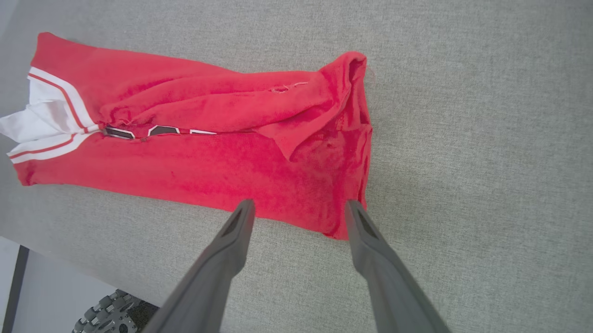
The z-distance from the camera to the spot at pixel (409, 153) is 7.2in.
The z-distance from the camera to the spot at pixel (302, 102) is 6.3in.
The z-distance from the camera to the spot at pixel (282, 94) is 6.7in.
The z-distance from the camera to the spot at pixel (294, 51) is 8.4in.
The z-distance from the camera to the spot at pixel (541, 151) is 6.4in.
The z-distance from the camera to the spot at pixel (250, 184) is 7.9in.
